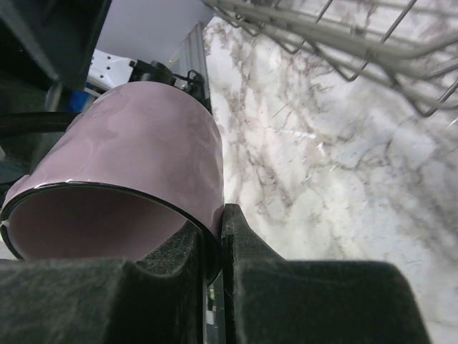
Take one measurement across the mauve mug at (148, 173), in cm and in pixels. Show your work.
True size ≈ 7.4 cm
Edges: (36, 167), (221, 178)
Size in pixels = √((221 − 36)² + (178 − 167)²) = 185 px
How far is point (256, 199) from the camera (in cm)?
39.0
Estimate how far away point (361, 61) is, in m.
0.326
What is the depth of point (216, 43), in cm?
61.8
